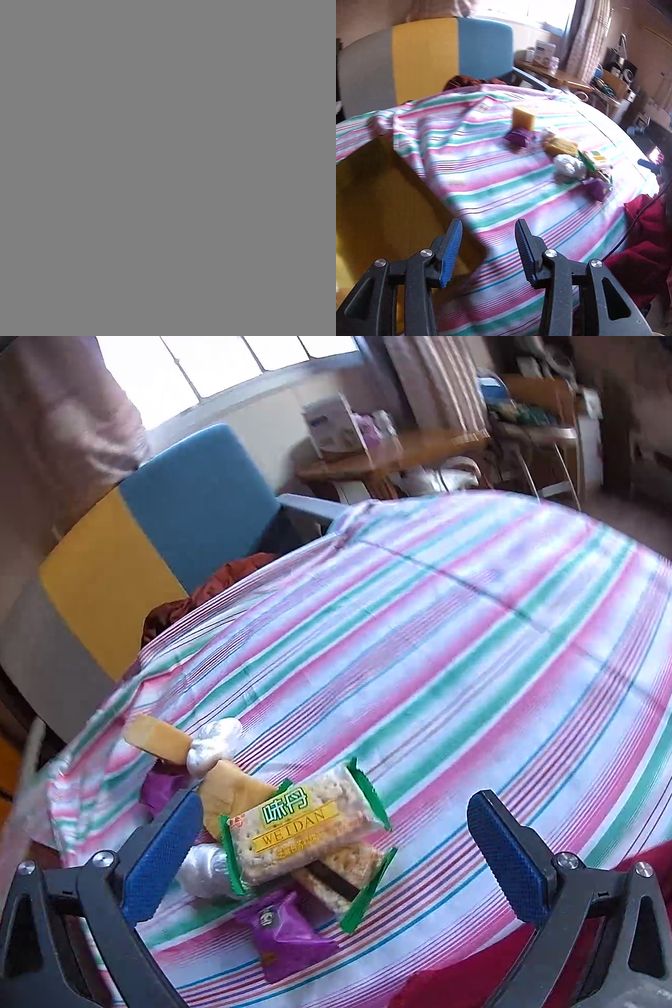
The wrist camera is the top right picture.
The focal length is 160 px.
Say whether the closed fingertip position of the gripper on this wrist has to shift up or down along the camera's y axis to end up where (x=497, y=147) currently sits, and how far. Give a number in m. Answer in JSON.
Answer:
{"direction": "up", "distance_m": 0.087}

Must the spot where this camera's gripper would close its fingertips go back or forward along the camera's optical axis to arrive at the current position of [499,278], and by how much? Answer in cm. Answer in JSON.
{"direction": "forward", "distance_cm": 3.3}

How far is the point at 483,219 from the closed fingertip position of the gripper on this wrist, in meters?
0.09

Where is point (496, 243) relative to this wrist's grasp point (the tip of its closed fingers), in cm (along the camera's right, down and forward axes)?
(0.5, 5.2, 6.2)

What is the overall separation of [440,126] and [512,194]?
229mm

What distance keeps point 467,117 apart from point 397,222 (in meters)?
0.28

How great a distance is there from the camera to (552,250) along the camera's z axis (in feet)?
0.25

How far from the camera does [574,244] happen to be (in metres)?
0.21

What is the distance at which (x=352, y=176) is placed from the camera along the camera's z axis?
0.20 m

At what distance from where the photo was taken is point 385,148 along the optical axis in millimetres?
237

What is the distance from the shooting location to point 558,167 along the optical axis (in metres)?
0.29

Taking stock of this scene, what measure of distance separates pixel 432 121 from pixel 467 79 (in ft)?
1.30

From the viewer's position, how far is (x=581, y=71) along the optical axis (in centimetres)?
127.3

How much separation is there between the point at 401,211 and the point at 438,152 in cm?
12.8

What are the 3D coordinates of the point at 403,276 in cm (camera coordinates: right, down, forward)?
(-4.9, 5.4, 5.3)

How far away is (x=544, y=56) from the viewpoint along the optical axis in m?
1.01

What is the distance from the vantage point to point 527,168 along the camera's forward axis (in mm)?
304

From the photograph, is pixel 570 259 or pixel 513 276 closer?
pixel 513 276

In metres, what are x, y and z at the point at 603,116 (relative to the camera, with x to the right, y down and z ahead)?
(0.510, -0.266, 0.667)

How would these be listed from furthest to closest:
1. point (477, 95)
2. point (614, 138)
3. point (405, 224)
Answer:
point (614, 138) > point (477, 95) > point (405, 224)

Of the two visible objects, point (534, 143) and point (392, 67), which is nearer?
point (534, 143)

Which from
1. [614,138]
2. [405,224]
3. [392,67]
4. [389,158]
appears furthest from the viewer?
[392,67]

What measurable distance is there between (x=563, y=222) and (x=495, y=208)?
0.11 metres

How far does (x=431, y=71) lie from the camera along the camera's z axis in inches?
27.99

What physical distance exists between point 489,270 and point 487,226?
61mm

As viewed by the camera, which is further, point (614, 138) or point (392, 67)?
point (392, 67)

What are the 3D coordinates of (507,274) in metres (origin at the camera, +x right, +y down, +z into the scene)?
(0.007, 0.130, 0.163)
